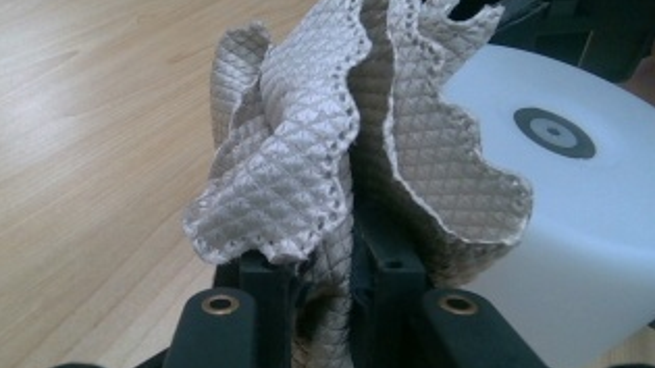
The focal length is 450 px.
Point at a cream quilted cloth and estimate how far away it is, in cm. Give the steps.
Position in the image: (337, 123)
Edges: (193, 242), (527, 185)
Size in the image = √((527 - 193)² + (242 - 185)²) = 339 px
Real size ≈ 5.8 cm
Depth = focal length · real size / size in the image = 450 · 5.8 / 339 = 7.7 cm
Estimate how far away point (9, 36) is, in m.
0.31
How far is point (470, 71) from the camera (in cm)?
9.8
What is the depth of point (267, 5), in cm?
41.9
